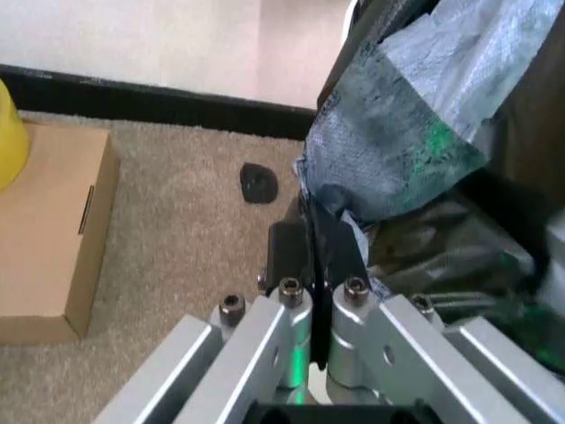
Prompt: What is the distance between the camera and the spot at [6, 266] in cm? Leave out the unit.
Response: 26.1

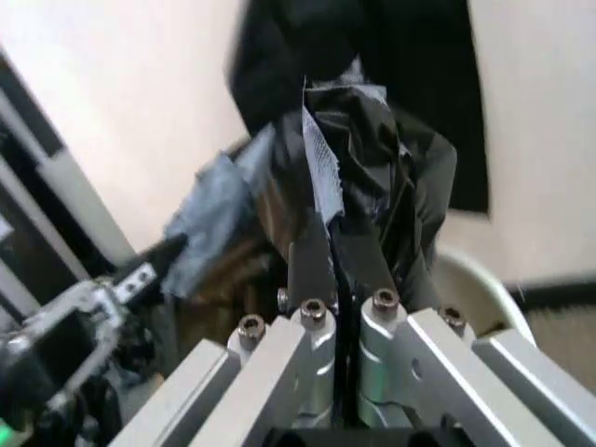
Prompt: What is the distance between the camera and the spot at [413, 105] in cm? Leave out the unit.
Response: 37.2

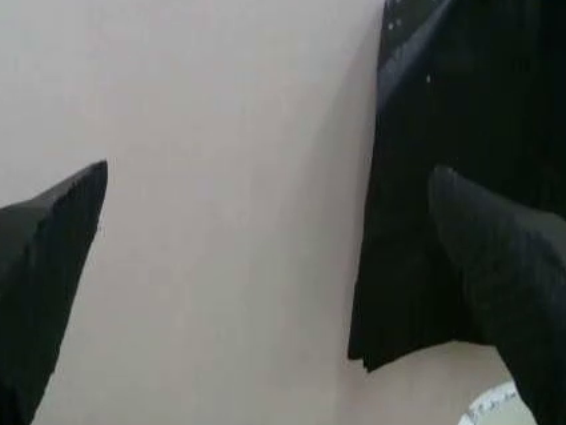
Prompt: What is the distance between the camera and the spot at [215, 143] in cm? Leave out the unit.
Response: 47.7

